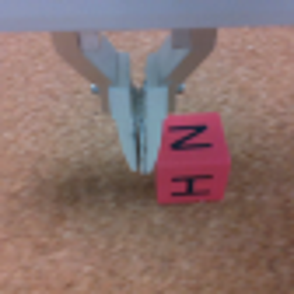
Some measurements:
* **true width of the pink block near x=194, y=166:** 3.2 centimeters
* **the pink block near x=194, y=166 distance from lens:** 17.0 centimeters
